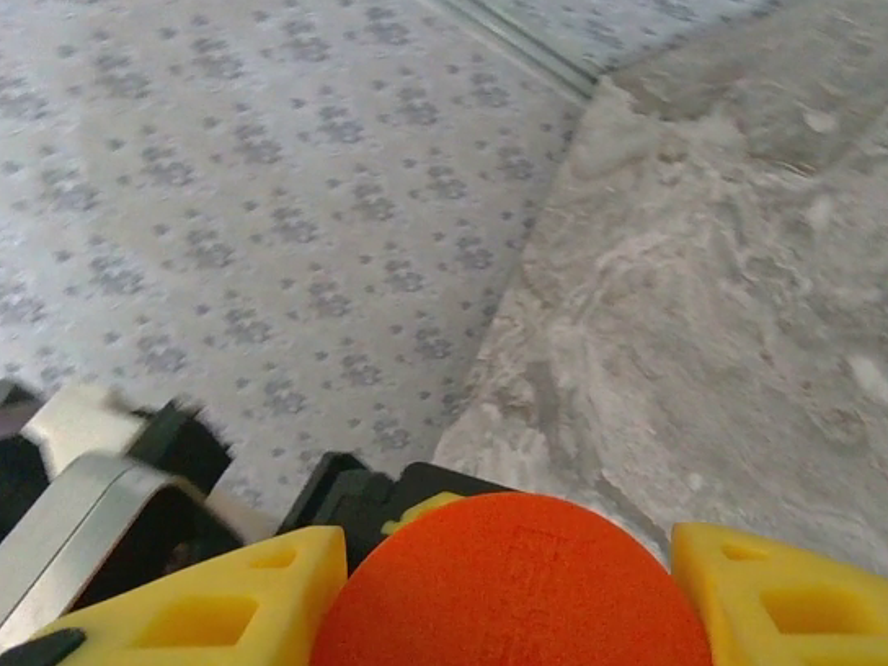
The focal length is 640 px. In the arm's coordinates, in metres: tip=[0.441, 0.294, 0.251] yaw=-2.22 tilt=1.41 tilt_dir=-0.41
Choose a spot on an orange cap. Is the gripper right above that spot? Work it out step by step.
Orange cap: pixel (510, 598)
Where the gripper would land: (507, 555)
Offset right in the picture ≈ 0.005 m
Offset up in the picture ≈ -0.009 m
Picture right, in the arm's axes = (cos(yaw), sin(yaw)) = (cos(-2.22), sin(-2.22)) = (-0.605, -0.797)
Picture up, in the arm's axes = (-sin(yaw), cos(yaw)) = (0.797, -0.605)
Move = offset right · picture right + offset up · picture up = 0.005 · (-0.605, -0.797) + (-0.009) · (0.797, -0.605) = (-0.010, 0.001) m
Goal = tip + move = (0.441, 0.294) + (-0.010, 0.001) = (0.431, 0.295) m
Distance to move = √((-0.010)² + 0.001²) = 0.010 m
Lined up (within 0.02 m)? 0.010 < 0.02, so yes
